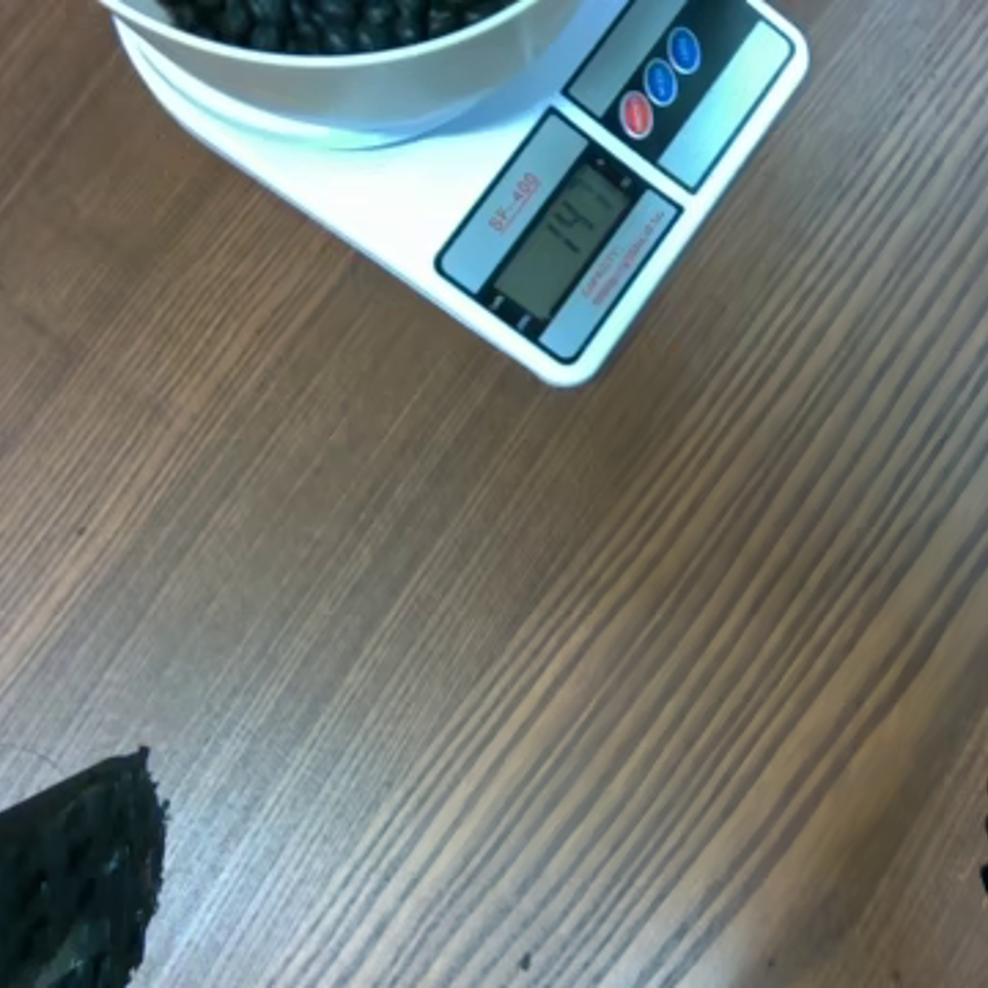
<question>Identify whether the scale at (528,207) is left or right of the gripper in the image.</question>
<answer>left</answer>
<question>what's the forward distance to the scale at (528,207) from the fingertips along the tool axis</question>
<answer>about 22.6 centimetres</answer>
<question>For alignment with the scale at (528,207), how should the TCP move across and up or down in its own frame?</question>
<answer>left: 2.2 centimetres, up: 3.0 centimetres</answer>
